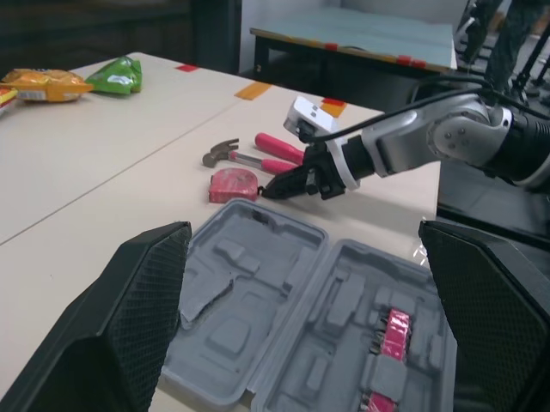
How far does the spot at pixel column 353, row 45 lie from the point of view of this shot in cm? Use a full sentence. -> The spot at pixel column 353, row 45 is at a depth of 113.1 cm.
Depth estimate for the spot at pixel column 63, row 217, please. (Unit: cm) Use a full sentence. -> The distance between the lens and the spot at pixel column 63, row 217 is 35.5 cm.
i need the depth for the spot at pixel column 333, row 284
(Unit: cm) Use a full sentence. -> The camera sees the spot at pixel column 333, row 284 at a depth of 29.9 cm.
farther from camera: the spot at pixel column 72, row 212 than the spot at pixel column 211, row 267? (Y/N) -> Y
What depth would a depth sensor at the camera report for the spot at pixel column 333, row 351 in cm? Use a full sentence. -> As far as I can tell, the spot at pixel column 333, row 351 is 25.3 cm from the camera.
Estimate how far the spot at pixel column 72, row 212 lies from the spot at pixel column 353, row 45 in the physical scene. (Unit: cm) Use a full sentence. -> The Euclidean distance from the spot at pixel column 353, row 45 to the spot at pixel column 72, row 212 measures 105.7 cm.
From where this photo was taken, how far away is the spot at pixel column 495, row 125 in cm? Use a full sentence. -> The range from the camera to the spot at pixel column 495, row 125 is 29.7 cm.
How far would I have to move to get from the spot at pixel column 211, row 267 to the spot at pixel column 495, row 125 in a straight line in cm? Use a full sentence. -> A straight line from the spot at pixel column 211, row 267 to the spot at pixel column 495, row 125 would be 28.3 cm long.
